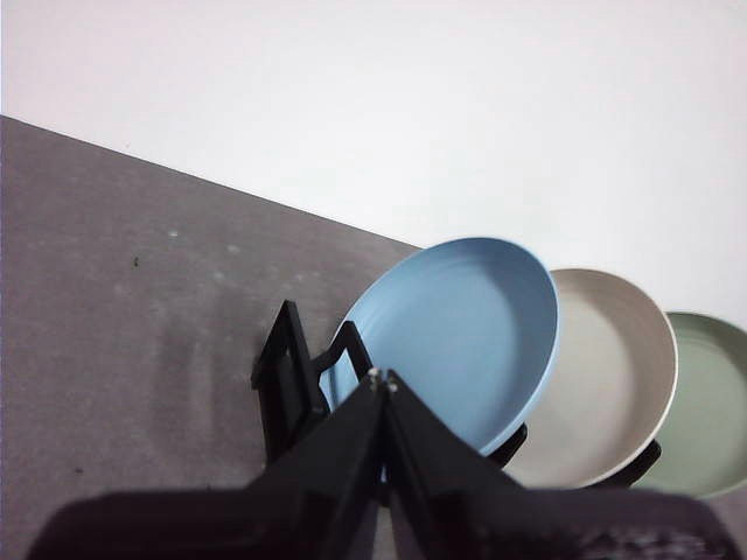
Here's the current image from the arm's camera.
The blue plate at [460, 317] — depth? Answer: 16.6 inches.
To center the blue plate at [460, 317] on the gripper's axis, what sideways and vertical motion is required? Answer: Right 2.4 inches, down 4.1 inches.
